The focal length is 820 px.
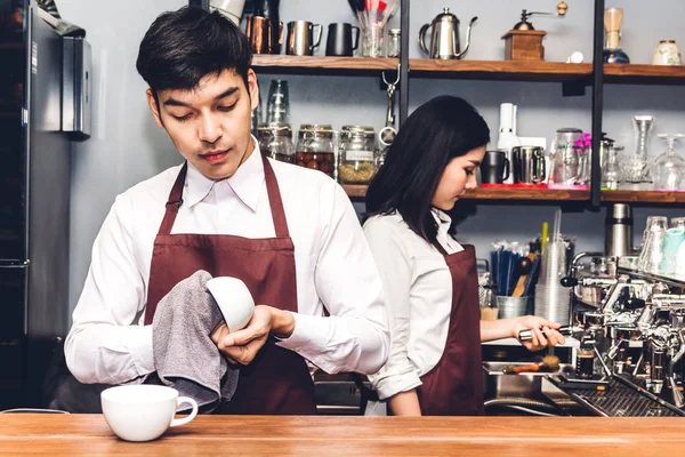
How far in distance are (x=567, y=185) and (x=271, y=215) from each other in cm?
175

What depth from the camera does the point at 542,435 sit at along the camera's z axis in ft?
4.09

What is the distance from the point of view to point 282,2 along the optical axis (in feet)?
11.2

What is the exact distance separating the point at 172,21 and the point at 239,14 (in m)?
1.63

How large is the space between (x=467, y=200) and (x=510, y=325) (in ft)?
3.48

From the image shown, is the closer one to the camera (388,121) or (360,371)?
(360,371)

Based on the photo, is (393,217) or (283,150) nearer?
(393,217)

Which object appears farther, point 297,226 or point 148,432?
point 297,226

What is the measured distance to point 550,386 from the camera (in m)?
2.57

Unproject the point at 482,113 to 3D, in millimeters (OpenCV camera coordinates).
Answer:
(593, -486, 3461)

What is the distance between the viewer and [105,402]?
3.72 ft

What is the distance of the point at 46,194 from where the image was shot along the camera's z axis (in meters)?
2.89

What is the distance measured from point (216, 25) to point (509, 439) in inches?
36.7

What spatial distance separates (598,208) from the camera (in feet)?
10.3

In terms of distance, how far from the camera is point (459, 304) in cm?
214

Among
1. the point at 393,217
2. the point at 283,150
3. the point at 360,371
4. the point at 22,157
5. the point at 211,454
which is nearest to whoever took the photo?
the point at 211,454

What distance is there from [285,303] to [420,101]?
1947 mm

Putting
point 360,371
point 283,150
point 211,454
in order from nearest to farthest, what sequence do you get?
point 211,454, point 360,371, point 283,150

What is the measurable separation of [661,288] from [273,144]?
149cm

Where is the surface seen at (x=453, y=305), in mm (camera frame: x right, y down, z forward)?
(290, 201, 2129)

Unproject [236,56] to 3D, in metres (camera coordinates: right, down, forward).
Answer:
(-0.20, -0.33, 1.58)

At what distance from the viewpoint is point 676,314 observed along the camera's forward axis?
2.14m

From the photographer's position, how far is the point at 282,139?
3.10 metres
